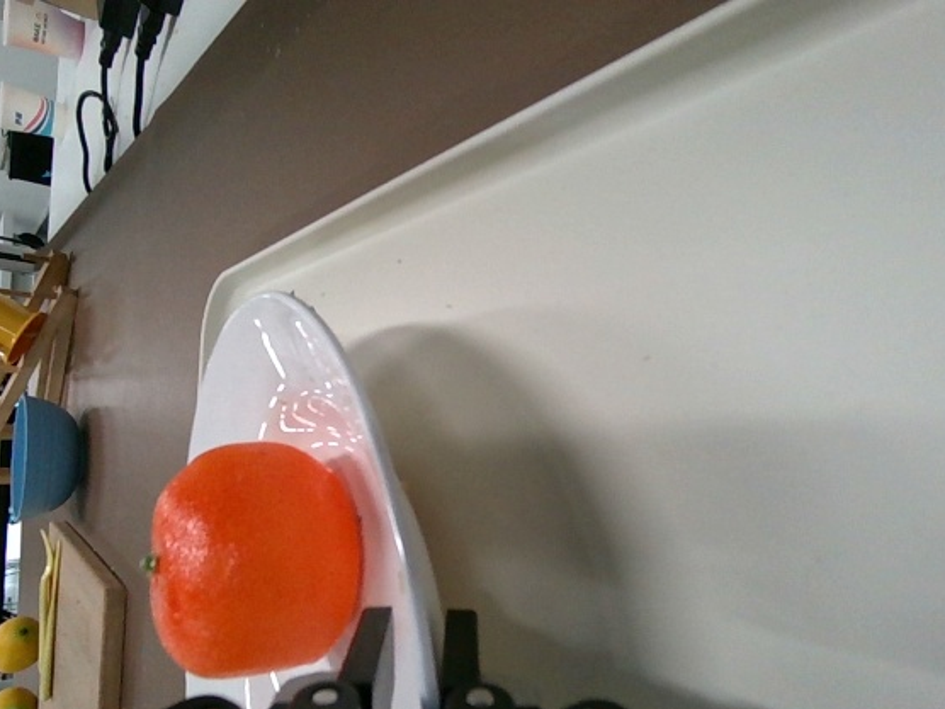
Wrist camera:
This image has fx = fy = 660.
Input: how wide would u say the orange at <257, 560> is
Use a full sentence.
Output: The physical width of the orange at <257, 560> comes out to 2.3 in.
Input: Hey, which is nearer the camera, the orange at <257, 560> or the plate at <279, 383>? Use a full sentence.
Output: In this photo, of the orange at <257, 560> and the plate at <279, 383>, the one closer to the camera is the orange.
